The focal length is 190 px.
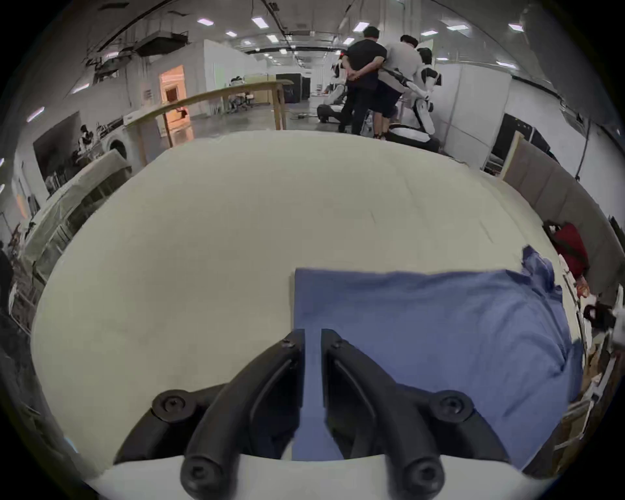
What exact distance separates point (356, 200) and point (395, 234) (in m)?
0.104

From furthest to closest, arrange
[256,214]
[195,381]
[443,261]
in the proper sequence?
[256,214]
[443,261]
[195,381]

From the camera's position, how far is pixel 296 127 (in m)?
2.739

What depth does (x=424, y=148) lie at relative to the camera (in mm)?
1794

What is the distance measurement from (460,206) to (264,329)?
0.500 metres

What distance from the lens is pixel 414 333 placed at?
0.164m

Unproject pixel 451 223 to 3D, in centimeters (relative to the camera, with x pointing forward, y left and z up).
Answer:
(30.7, -28.1, 5.5)

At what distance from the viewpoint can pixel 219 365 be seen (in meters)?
0.138

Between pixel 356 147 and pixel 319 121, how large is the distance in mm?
3296

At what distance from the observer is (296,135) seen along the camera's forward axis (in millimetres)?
657

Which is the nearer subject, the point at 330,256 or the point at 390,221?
the point at 330,256

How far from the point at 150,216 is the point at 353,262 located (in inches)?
16.36

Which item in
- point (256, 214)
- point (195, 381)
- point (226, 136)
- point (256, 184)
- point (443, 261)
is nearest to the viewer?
point (195, 381)

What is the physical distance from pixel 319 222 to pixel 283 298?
0.137m

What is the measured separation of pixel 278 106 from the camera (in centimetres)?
121.3

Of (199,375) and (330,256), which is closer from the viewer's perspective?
(199,375)

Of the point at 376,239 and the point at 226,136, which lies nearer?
the point at 376,239

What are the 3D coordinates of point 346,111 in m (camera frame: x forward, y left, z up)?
(1.924, -0.427, 1.784)

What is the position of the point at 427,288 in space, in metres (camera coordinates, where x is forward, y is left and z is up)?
(0.201, -0.144, -0.048)

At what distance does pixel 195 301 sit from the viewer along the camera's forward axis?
18.2 centimetres

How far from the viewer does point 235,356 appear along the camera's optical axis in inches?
5.78

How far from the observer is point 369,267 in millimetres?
227

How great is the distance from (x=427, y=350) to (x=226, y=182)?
465 millimetres
